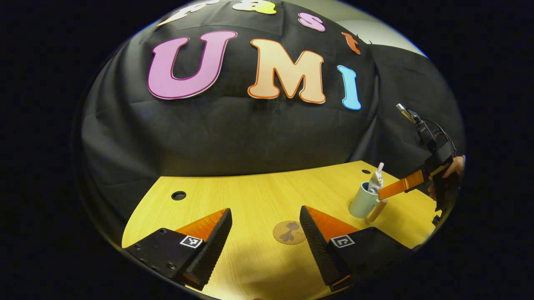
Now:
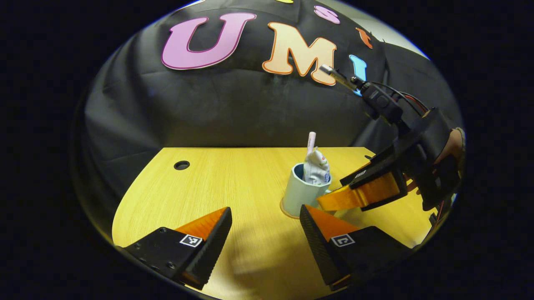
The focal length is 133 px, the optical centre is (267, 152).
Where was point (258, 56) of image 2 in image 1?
[243, 81]
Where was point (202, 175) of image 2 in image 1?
[198, 205]
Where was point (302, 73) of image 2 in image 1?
[289, 95]
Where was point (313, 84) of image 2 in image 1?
[303, 104]
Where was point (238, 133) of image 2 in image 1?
[231, 161]
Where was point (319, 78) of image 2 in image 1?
[308, 97]
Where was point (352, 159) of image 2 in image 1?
[349, 176]
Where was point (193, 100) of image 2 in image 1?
[183, 131]
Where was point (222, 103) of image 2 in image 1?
[212, 133]
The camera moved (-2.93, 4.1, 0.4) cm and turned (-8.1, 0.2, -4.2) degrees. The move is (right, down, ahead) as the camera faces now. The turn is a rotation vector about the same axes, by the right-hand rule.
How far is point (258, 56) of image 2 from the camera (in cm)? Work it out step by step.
Match in image 1: (243, 81)
Lens distortion: too large to triangulate
Estimated depth ≈ 33.7 cm
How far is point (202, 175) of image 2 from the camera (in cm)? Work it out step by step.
Match in image 1: (198, 205)
Lens distortion: too large to triangulate
Estimated depth ≈ 32.1 cm
